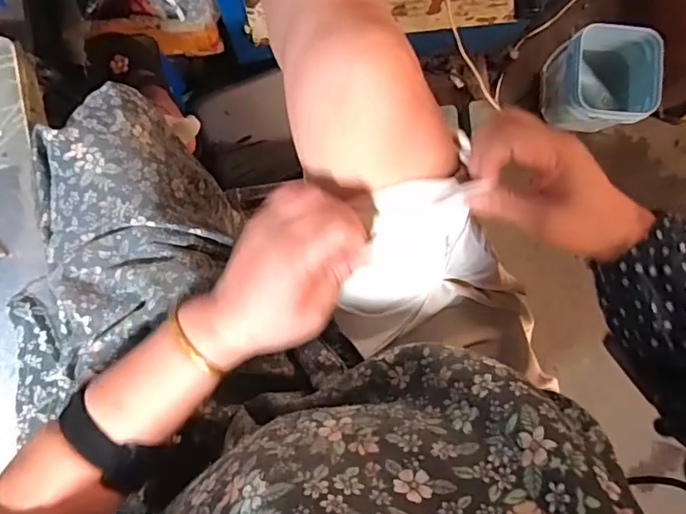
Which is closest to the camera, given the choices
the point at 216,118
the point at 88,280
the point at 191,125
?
the point at 88,280

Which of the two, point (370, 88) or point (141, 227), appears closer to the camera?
point (370, 88)

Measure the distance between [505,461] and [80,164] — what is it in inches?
17.45

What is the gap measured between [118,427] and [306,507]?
0.548 ft

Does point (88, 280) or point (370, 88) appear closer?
point (370, 88)

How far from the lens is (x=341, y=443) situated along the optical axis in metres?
0.31

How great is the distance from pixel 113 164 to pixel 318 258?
0.27m

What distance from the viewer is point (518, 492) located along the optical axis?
254mm

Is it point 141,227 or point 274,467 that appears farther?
point 141,227

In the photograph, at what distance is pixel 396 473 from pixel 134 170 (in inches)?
14.86

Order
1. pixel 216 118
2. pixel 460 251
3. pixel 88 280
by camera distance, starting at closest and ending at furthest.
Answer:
pixel 460 251, pixel 88 280, pixel 216 118

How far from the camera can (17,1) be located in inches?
24.19

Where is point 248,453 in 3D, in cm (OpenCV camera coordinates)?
(-5.6, 11.7, 31.8)

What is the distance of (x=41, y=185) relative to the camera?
525 mm

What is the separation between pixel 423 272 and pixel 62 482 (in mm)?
285

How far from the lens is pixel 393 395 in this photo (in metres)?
0.38

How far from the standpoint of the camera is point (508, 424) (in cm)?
28.7

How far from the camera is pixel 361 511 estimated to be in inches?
9.88

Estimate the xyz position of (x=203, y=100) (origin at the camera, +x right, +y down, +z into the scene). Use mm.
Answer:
(-290, -327, 1120)

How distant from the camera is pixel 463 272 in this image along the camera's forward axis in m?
0.42

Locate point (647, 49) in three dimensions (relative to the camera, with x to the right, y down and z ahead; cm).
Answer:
(72.9, -49.7, 124.3)

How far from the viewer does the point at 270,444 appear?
316mm

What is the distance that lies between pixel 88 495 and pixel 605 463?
31.2cm
